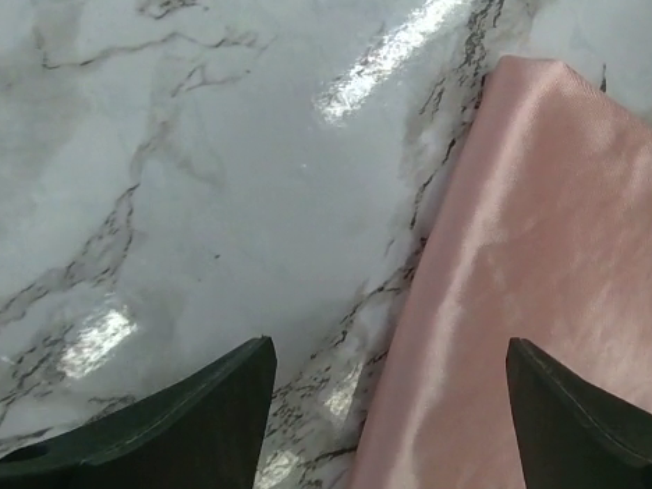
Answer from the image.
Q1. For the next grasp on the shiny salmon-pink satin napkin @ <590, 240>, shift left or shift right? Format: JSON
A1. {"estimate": "right"}

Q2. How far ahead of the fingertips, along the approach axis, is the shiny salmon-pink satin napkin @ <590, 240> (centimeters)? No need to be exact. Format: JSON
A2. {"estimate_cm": 7}

